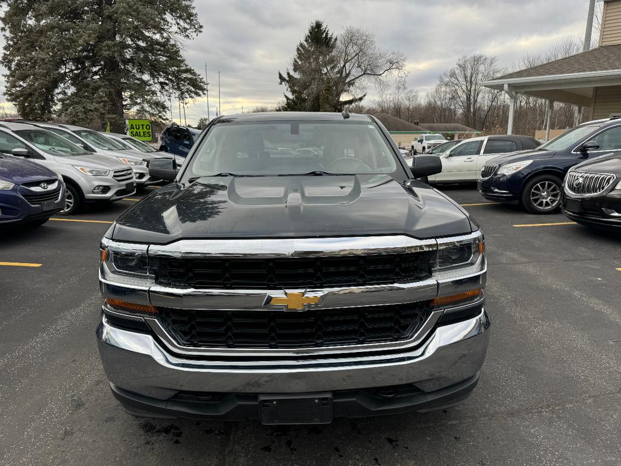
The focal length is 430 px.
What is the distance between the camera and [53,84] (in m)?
25.4

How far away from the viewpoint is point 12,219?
6191 mm

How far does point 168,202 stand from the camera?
7.92 ft

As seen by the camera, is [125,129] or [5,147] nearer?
[5,147]

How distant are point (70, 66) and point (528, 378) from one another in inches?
1156

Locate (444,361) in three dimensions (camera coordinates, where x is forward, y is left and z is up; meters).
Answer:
(1.95, -0.61, -0.59)

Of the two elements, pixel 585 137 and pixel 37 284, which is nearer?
pixel 37 284

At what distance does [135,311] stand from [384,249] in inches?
45.8

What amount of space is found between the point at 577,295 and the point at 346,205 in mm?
3552

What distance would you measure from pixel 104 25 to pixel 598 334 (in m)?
27.9

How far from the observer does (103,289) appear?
6.62 ft

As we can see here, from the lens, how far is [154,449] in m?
2.28

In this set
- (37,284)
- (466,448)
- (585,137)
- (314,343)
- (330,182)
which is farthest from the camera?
(585,137)

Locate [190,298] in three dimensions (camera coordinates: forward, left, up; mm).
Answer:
(1852, 520, -282)

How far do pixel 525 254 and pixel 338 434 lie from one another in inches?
186

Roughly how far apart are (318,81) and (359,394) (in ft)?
170

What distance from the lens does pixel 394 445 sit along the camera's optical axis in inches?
91.1

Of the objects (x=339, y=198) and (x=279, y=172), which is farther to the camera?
(x=279, y=172)

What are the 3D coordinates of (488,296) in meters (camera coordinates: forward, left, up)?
(4.48, -1.86, -0.66)

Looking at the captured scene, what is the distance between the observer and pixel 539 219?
835cm

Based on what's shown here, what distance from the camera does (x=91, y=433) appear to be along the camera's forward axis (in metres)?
2.41

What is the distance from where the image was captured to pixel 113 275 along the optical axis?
1988 mm

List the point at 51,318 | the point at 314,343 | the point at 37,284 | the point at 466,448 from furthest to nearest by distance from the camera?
1. the point at 37,284
2. the point at 51,318
3. the point at 466,448
4. the point at 314,343
